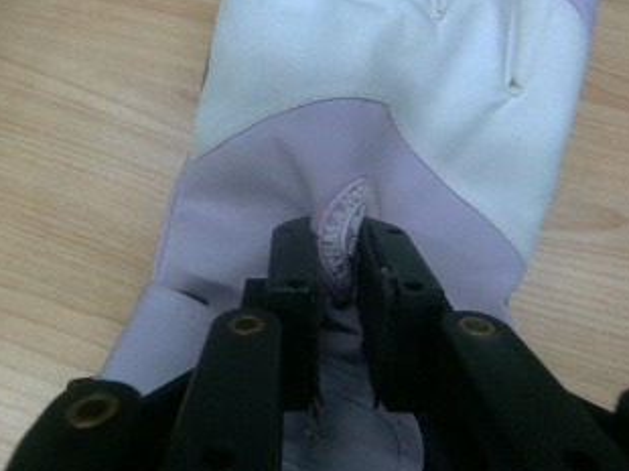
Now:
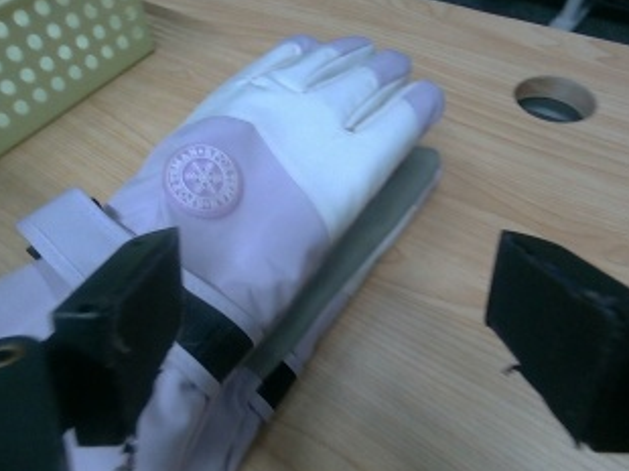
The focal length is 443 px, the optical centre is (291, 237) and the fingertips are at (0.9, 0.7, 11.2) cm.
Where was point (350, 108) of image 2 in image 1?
[499, 37]
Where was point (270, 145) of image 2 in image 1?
[412, 142]
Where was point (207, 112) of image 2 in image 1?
[301, 84]
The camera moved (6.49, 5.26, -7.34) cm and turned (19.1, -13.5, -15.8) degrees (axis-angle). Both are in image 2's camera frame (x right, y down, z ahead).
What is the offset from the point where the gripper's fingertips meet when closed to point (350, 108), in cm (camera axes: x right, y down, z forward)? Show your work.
In image 1: (499, 37)
Lens distortion: small
Corrected for the turn = (499, 37) rotated by (-19.1, 13.5, 15.8) degrees = (655, 260)
Shift in x = 655 − 350 = 305 px
Pixels from centre = 655 − 291 = 364 px
Depth = (focal length × move right − pixels from centre × move ahead) ÷ shift = (443 × 6.49 − 364 × (-7.34)) ÷ 305 = (2875.07 − (-2671.76)) ÷ 305 = 5546.83 ÷ 305 = 18.2 cm
Right of the camera = (x − centre x) × depth ÷ focal length = (350 − 291) × 18.2 ÷ 443 = 2.4 cm
Down from the camera = (y − centre y) × depth ÷ focal length = (108 − 237) × 18.2 ÷ 443 = -5.3 cm
From the fingertips = (right, down, depth) − fingertips = (2.4, -5.3, 18.2) − (0.9, 0.7, 11.2) = (1.5, -6.0, 7.0) cm
Between the fingers? no
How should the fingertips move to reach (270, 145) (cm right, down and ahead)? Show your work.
In image 1: (412, 142)
Lens distortion: small
Corrected for the turn = (412, 142) rotated by (-19.1, 13.5, 15.8) degrees = (536, 344)
Shift in x = 536 − 270 = 266 px
Pixels from centre = 536 − 291 = 245 px
Depth = (focal length × move right − pixels from centre × move ahead) ÷ shift = (443 × 6.49 − 245 × (-7.34)) ÷ 266 = (2875.07 − (-1798.3)) ÷ 266 = 4673.37 ÷ 266 = 17.6 cm
Right of the camera = (x − centre x) × depth ÷ focal length = (270 − 291) × 17.6 ÷ 443 = -0.8 cm
Down from the camera = (y − centre y) × depth ÷ focal length = (145 − 237) × 17.6 ÷ 443 = -3.7 cm
From the fingertips = (right, down, depth) − fingertips = (-0.8, -3.7, 17.6) − (0.9, 0.7, 11.2) = (-1.7, -4.4, 6.4) cm
Between the fingers? no
